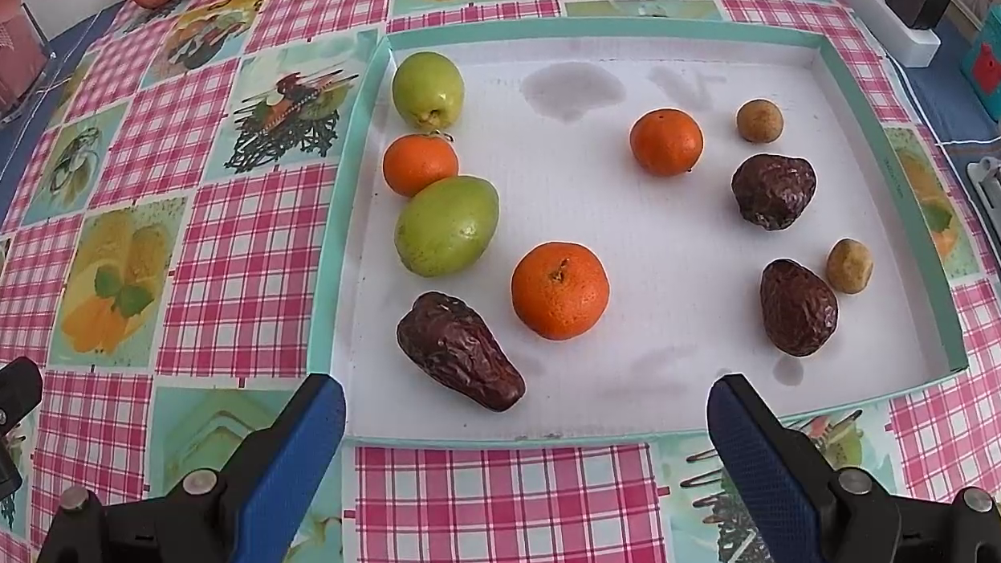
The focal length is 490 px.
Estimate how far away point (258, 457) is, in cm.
7.4
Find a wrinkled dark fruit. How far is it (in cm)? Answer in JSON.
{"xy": [442, 332], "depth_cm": 17.7}
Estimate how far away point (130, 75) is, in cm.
33.1
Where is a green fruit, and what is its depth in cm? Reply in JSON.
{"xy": [446, 227], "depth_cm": 19.7}
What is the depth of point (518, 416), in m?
0.189
